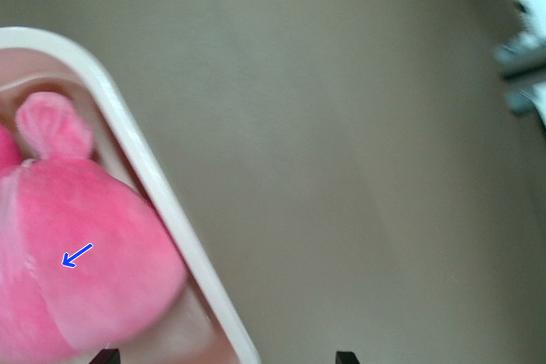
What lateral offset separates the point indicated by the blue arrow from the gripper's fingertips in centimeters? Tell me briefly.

12.4 centimeters left or so.

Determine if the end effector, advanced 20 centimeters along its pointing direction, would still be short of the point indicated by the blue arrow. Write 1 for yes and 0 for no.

0

